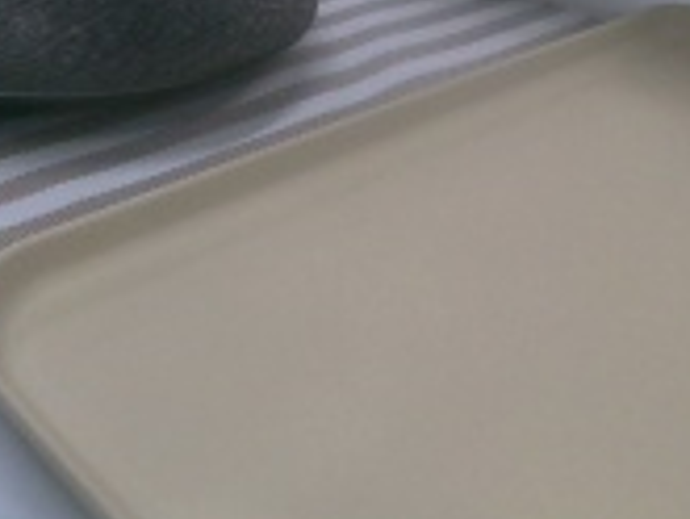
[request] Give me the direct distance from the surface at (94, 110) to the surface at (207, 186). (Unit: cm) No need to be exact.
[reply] Estimated: 7 cm.
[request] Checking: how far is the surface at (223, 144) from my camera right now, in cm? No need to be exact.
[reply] About 30 cm from the camera.
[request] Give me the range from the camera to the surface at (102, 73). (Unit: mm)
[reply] The camera is 316 mm from the surface at (102, 73).
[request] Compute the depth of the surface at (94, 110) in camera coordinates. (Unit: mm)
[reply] Maybe 308 mm.
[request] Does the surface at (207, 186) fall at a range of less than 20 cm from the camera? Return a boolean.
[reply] False
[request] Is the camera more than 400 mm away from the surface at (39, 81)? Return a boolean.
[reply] False
